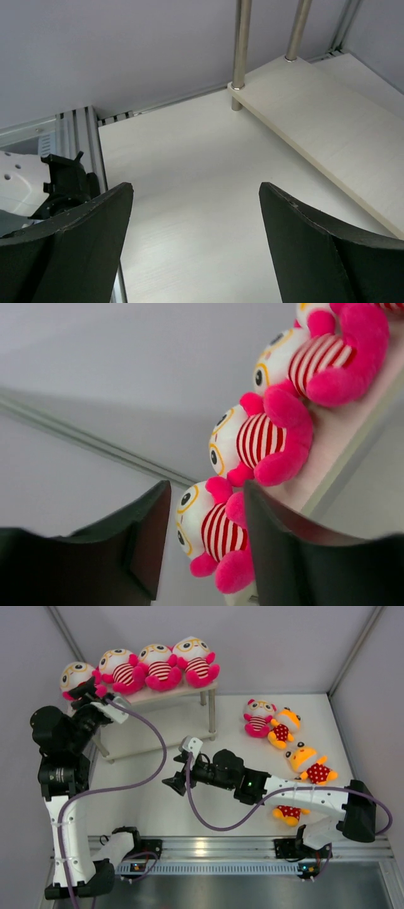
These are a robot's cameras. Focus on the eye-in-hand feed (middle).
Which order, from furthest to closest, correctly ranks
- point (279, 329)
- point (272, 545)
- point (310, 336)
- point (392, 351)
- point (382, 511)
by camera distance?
point (279, 329) → point (382, 511) → point (310, 336) → point (392, 351) → point (272, 545)

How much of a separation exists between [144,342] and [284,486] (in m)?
0.413

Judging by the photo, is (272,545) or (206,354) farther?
(206,354)

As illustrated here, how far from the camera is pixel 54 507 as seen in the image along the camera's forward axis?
17.41 inches

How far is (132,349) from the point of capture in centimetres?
52.3

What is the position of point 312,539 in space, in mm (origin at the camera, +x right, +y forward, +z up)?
(28, 64, -22)

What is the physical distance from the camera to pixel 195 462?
2.313 feet

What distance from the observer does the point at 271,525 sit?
8.3 cm

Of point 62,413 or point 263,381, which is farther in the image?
point 62,413

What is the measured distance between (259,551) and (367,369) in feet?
0.784

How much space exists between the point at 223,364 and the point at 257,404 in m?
0.274

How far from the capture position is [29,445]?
0.508m

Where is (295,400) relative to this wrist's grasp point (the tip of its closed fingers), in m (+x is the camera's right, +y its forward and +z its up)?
(0.102, 0.130, 0.081)

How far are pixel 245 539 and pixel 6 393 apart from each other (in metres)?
0.598

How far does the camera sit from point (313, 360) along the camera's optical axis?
27.2cm

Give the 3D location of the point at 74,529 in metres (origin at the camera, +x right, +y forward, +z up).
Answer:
(-0.232, 0.434, -0.133)

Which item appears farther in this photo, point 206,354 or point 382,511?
point 206,354

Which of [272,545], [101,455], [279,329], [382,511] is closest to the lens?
[272,545]

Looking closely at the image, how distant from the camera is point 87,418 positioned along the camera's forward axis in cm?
59.7

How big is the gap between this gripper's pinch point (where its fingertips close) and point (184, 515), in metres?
0.211

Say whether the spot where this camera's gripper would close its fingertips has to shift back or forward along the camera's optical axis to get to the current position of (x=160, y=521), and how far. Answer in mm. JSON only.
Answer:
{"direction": "back", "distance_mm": 32}

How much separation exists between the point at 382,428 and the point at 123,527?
64.0cm

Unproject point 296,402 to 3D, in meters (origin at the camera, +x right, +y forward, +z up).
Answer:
(0.104, 0.280, 0.060)

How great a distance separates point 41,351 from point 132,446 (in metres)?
0.282

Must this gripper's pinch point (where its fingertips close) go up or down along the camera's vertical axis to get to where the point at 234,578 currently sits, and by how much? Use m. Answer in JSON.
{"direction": "down", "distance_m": 0.110}

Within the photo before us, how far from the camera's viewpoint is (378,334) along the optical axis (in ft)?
0.801

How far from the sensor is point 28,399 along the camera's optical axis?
1.813 feet
